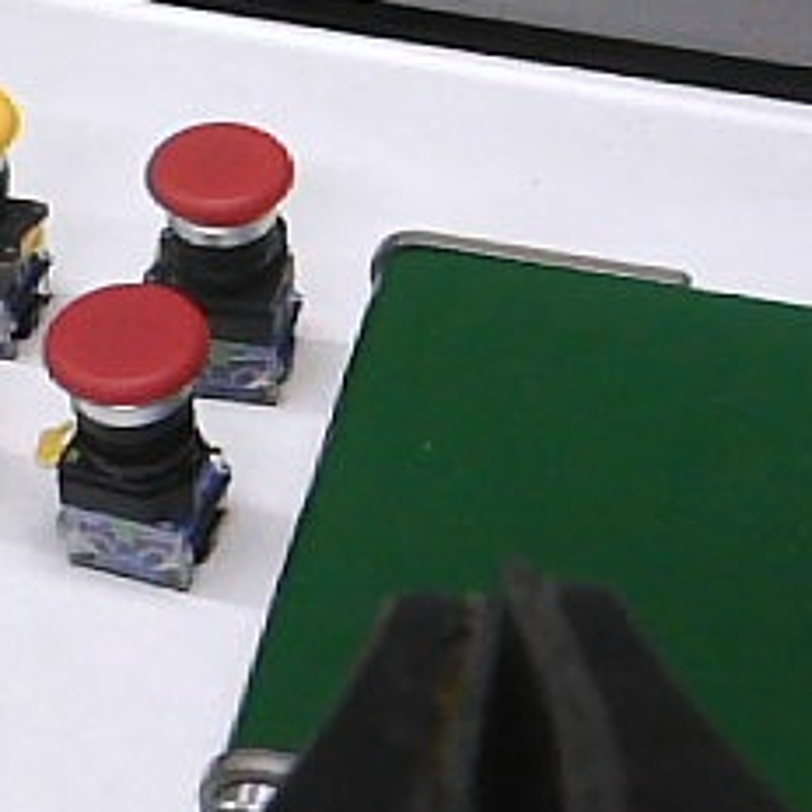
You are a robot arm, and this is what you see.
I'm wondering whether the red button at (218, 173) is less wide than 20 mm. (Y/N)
N
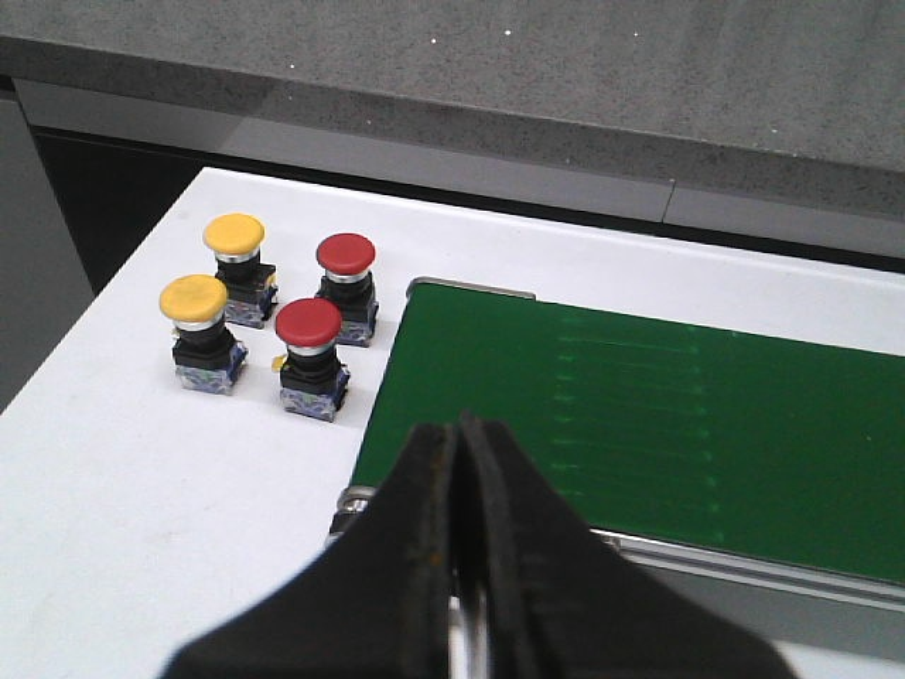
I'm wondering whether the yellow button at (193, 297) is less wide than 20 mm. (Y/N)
N
